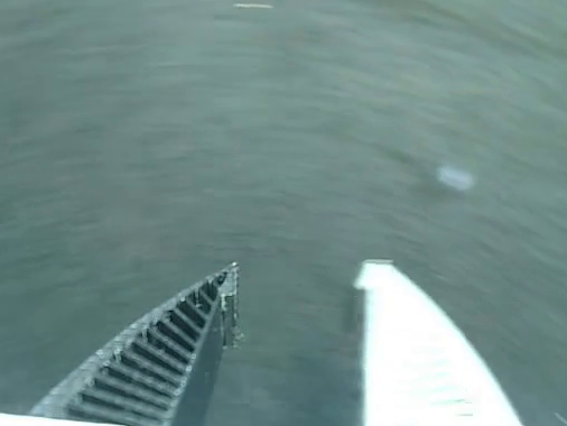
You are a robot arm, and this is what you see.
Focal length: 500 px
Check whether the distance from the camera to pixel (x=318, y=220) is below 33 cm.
yes
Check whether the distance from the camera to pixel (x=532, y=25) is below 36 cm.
yes
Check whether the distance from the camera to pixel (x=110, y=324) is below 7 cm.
no
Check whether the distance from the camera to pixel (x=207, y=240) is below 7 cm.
no
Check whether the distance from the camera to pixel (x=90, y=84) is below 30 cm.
yes
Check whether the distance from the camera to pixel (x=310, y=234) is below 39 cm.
yes
